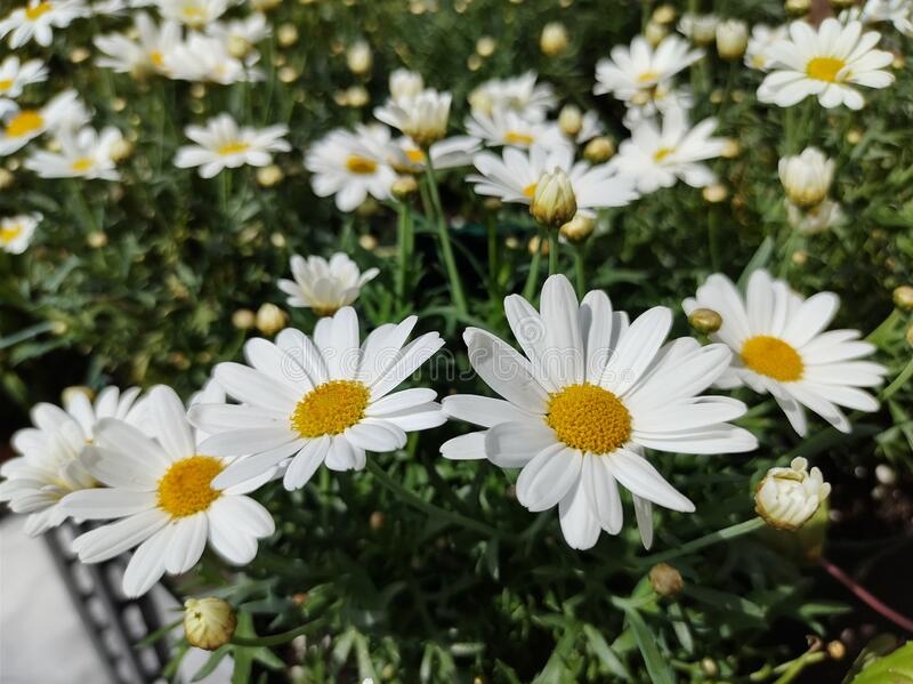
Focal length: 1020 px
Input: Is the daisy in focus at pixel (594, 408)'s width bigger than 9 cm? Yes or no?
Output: no
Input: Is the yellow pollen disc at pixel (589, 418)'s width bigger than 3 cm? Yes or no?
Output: no
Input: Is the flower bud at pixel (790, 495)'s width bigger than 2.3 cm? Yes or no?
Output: no
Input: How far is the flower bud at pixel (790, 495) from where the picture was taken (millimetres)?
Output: 144 mm
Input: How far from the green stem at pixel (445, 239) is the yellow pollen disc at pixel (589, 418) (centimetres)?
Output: 6.8 cm
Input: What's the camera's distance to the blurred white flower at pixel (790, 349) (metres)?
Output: 0.176 m
